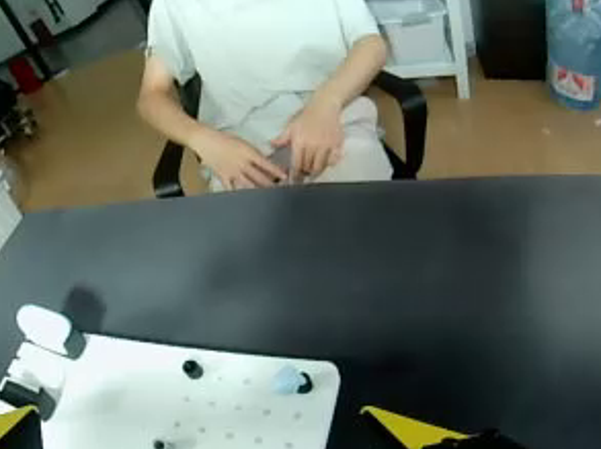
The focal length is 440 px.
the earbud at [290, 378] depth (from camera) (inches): 10.6
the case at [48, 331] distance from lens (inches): 12.2
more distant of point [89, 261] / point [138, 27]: point [138, 27]
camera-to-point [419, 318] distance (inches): 11.4
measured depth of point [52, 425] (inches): 10.8
